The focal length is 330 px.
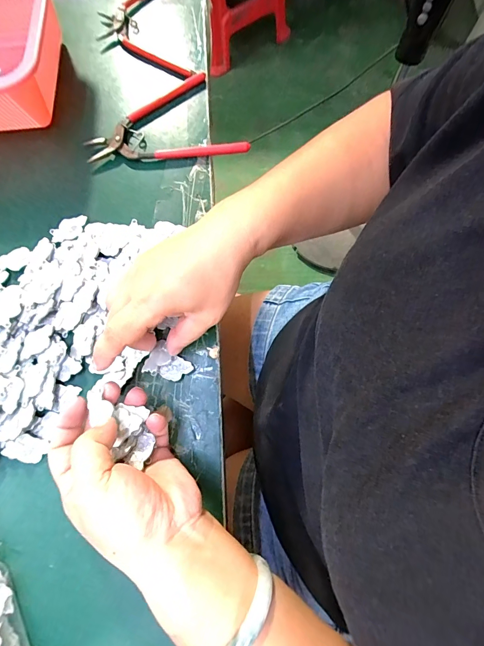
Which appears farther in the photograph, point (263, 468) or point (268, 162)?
point (268, 162)

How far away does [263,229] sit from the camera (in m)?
0.23

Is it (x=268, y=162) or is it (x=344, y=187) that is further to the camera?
(x=268, y=162)

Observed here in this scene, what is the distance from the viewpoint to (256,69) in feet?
3.94

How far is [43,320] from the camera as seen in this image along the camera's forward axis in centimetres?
29.0

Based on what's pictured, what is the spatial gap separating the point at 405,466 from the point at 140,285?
179mm

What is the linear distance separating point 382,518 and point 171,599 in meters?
0.12

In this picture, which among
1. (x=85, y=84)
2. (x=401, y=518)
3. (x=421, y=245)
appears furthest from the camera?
(x=85, y=84)

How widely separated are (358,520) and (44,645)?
0.831 feet

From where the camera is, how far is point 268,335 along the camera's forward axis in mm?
430

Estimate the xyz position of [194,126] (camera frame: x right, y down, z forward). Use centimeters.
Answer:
(-5.0, -20.5, 34.4)

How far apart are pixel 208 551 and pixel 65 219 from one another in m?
0.31

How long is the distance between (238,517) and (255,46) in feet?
4.75

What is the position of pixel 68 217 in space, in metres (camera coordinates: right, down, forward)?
(-0.171, -0.104, 0.323)

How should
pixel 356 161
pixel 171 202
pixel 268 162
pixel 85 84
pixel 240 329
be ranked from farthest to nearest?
pixel 268 162 → pixel 240 329 → pixel 85 84 → pixel 171 202 → pixel 356 161

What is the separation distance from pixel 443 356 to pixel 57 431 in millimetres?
239

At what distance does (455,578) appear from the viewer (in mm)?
124

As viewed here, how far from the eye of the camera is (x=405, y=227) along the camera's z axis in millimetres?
182

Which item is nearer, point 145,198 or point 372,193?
point 372,193

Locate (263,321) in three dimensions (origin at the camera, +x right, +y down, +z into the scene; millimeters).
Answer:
(28, -2, 440)

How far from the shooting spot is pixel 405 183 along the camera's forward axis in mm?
219

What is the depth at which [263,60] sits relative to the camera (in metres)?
1.20

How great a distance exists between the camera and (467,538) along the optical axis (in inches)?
4.92
